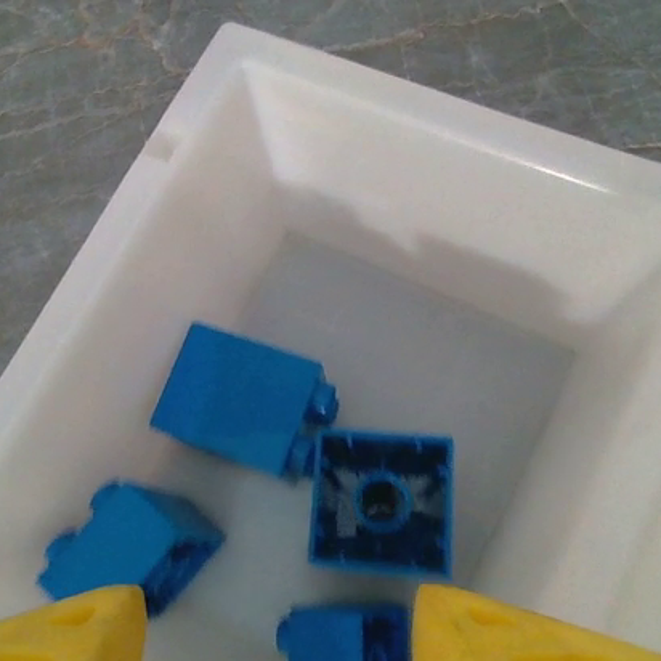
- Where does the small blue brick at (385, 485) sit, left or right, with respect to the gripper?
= right
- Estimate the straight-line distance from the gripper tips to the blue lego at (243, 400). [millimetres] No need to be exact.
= 78
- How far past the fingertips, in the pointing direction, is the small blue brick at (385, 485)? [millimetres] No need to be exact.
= 53
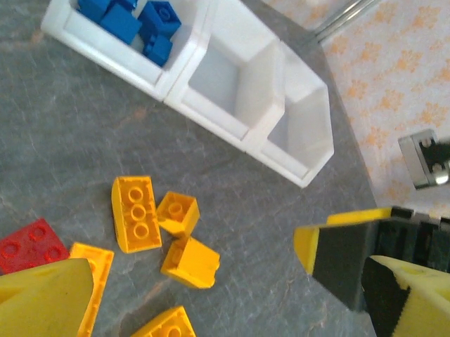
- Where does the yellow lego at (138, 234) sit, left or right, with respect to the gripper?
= left
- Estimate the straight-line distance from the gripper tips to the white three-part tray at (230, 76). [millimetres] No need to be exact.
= 375
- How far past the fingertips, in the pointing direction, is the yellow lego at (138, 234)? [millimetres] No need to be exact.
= 116
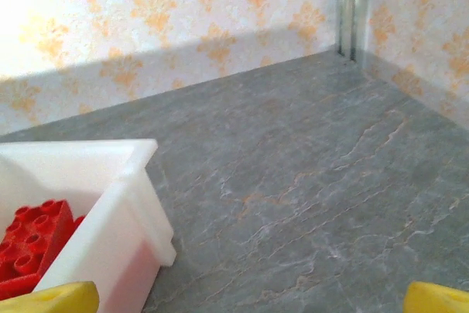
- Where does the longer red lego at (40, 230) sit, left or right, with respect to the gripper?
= left
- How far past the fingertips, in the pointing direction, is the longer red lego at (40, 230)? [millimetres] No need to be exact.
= 83
